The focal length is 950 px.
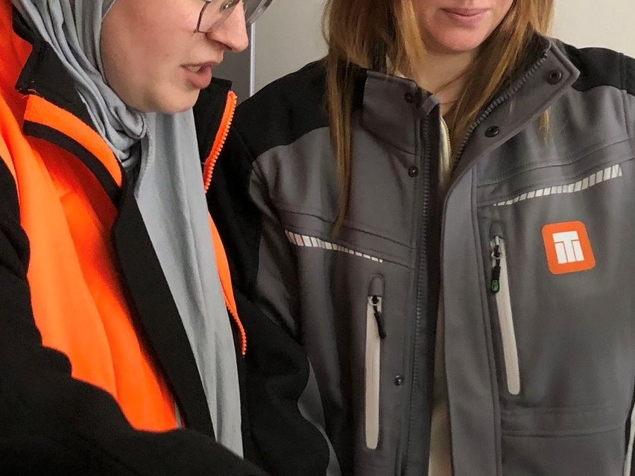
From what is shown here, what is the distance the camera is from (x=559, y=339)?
126 cm

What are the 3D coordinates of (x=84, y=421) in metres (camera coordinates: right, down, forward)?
(-0.12, 0.10, 0.50)

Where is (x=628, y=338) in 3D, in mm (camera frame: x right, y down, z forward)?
(428, 138, 1287)

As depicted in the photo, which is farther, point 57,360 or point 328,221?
point 328,221

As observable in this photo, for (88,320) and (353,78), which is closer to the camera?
(88,320)

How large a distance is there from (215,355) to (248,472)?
542 mm

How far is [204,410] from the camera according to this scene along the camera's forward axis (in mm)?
960

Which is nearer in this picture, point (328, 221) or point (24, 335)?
point (24, 335)

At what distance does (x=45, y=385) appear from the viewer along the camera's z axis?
53 centimetres

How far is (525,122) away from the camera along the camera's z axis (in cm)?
122

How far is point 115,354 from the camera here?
883 mm

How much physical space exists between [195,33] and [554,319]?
0.61 meters

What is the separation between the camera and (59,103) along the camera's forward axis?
868 mm

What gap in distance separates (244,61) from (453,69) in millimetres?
610

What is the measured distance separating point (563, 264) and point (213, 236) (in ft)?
1.51

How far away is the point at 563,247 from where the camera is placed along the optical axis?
4.08 ft

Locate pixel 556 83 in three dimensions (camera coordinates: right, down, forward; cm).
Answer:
(31, -20, 123)

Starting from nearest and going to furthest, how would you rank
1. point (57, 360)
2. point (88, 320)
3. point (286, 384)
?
point (57, 360) → point (88, 320) → point (286, 384)

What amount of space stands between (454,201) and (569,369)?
0.28 metres

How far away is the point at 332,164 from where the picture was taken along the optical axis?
1.28 m

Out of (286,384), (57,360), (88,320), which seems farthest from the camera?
(286,384)

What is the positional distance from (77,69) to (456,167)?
20.9 inches

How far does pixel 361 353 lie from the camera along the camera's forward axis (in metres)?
1.25
